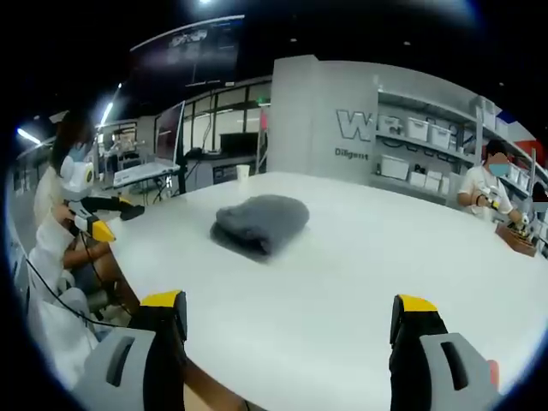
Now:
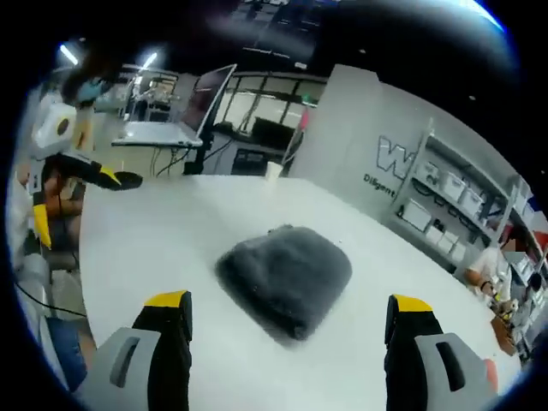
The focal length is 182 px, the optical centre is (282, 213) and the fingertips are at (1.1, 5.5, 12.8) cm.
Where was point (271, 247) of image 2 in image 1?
[241, 208]
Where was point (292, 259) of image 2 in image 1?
[257, 210]
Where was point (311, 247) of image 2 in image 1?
[271, 201]
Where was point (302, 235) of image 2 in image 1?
[264, 198]
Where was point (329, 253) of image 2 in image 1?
[285, 201]
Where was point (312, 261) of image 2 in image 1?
[272, 208]
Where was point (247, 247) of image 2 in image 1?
[223, 210]
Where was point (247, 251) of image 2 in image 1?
[224, 212]
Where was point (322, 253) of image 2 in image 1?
[280, 202]
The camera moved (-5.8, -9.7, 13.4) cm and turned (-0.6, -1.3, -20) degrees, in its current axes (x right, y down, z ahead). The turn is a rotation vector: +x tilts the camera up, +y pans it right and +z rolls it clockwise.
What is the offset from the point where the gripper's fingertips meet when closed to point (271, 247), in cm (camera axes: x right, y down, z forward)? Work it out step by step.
In image 1: (241, 208)
Lens distortion: small
Without the rotation = (241, 208) rotated by (0.6, 1.3, 20) degrees = (250, 193)
Parallax in y = 193 − 247 = -54 px
Pixels from centre = 193 − 213 = -20 px
Depth = (focal length × move down − pixels from centre × move ahead) / parallax = (182 × (-9.7) − (-20) × 13.4) / (-54) = (-1765.4 − (-268)) / (-54) = -1497.4 / (-54) = 27.7 cm
Right of the camera ≈ -1.6 cm
Down from the camera ≈ 5.4 cm
From the fingertips = (right, down, depth) − fingertips = (-1.6, 5.4, 27.7) − (1.1, 5.5, 12.8) = (-2.7, -0.1, 14.9) cm
Between the fingers? no
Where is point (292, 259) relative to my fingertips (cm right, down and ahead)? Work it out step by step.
In image 1: (257, 210)
Lens distortion: small
Without the rotation = (257, 210) rotated by (0.6, 1.3, 20) degrees = (264, 201)
Parallax in y = 201 − 259 = -58 px
Pixels from centre = 201 − 213 = -12 px
Depth = (focal length × move down − pixels from centre × move ahead) / parallax = (182 × (-9.7) − (-12) × 13.4) / (-58) = (-1765.4 − (-160.8)) / (-58) = -1604.6 / (-58) = 27.7 cm
Right of the camera ≈ 1.6 cm
Down from the camera ≈ 7.2 cm
From the fingertips = (right, down, depth) − fingertips = (1.6, 7.2, 27.7) − (1.1, 5.5, 12.8) = (0.5, 1.7, 14.9) cm
Between the fingers? no
